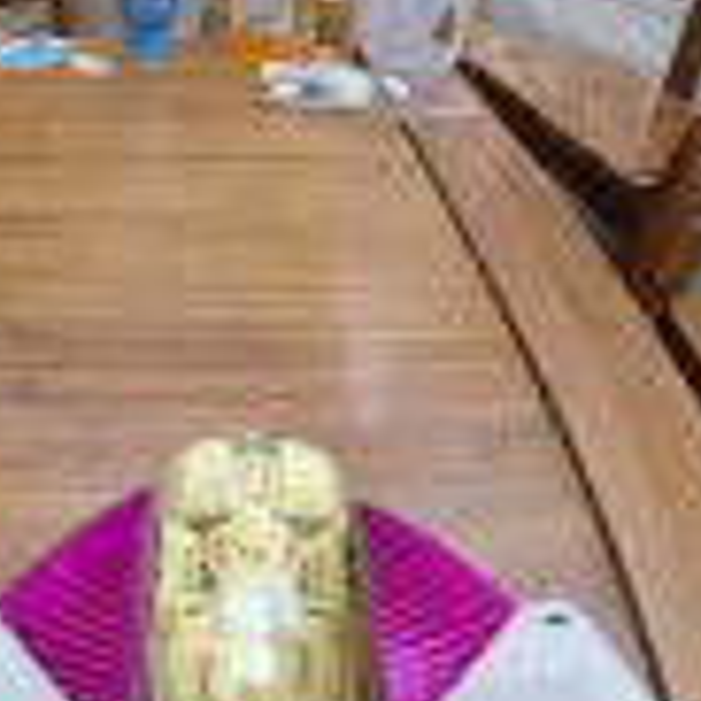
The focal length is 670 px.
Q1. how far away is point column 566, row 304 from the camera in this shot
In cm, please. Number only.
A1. 31.9

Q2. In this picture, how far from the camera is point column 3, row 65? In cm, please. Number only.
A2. 42.2

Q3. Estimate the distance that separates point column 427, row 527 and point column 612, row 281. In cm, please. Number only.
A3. 19.1

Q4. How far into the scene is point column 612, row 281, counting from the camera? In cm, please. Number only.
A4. 34.1

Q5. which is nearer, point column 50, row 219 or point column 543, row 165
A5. point column 50, row 219

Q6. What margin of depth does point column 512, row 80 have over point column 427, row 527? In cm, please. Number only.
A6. 79.6

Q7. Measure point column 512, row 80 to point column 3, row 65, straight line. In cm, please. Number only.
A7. 82.5

